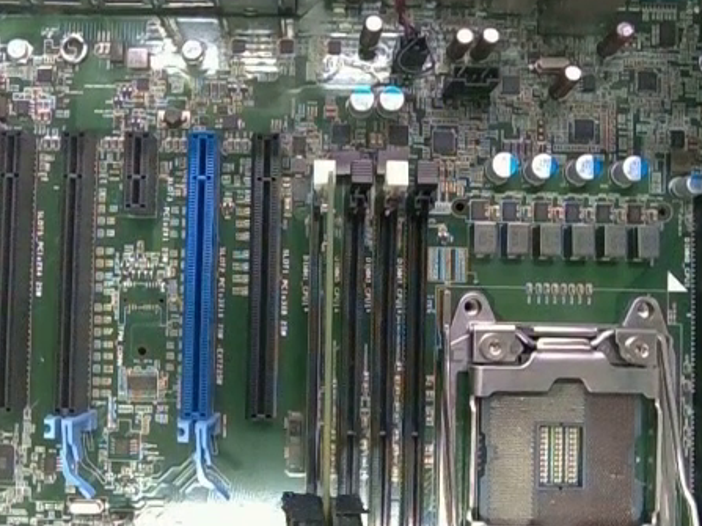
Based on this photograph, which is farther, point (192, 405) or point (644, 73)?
point (644, 73)

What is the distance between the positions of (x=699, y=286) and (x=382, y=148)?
0.113m

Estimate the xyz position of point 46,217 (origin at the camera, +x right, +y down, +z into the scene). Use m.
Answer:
(-0.101, -0.015, 0.196)

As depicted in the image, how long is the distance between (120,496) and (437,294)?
0.402 feet

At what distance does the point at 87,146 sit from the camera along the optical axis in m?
0.195

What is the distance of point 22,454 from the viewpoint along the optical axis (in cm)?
19.1

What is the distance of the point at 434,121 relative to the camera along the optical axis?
209mm

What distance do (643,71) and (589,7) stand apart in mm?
34

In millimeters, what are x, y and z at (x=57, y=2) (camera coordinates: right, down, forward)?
(-96, -86, 196)

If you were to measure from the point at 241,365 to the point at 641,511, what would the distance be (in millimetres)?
136

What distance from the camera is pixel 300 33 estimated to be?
0.680 feet

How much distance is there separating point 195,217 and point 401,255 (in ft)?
0.221

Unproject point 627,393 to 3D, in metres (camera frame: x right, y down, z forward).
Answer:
(0.086, 0.041, 0.199)

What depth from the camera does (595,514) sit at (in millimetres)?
201

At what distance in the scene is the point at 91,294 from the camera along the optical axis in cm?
19.6

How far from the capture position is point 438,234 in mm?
206

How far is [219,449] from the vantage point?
7.71 inches

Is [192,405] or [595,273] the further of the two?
[595,273]

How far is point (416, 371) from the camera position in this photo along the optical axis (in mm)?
201

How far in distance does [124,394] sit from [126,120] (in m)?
0.091
